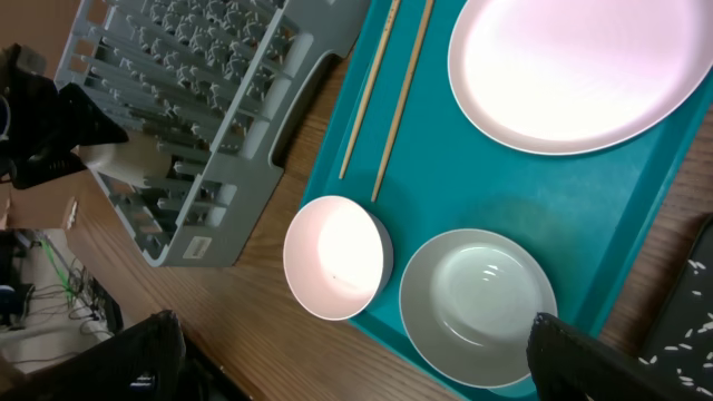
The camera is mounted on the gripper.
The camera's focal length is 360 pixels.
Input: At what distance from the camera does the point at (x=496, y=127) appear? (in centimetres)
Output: Somewhere near 32.2 centimetres.
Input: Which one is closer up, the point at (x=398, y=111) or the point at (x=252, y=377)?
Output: The point at (x=398, y=111), I think.
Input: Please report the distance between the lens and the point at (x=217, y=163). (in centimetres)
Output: 38.2 centimetres from the camera.
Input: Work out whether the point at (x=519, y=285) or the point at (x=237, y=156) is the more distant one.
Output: Looks like the point at (x=237, y=156).
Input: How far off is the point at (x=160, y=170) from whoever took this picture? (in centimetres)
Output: 46.6 centimetres or so.
